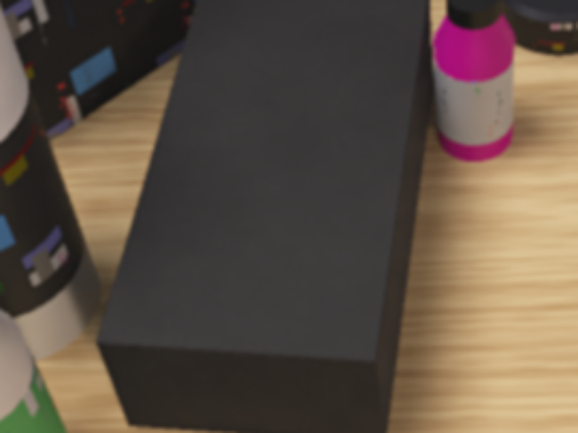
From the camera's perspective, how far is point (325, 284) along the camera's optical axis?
0.66 m

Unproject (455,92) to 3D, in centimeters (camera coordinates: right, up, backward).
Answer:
(9.3, 6.9, -76.7)

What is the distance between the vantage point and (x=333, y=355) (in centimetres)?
63.5

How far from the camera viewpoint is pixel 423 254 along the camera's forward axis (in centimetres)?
76.6

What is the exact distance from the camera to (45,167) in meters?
0.68

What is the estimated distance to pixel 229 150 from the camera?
726mm

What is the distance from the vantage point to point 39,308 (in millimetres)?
721

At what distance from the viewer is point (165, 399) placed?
0.69 m

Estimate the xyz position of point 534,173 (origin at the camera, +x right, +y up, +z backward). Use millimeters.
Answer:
(143, 25, -795)

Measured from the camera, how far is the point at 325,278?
2.181 ft

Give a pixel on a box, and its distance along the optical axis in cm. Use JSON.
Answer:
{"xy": [278, 216], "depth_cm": 69.3}
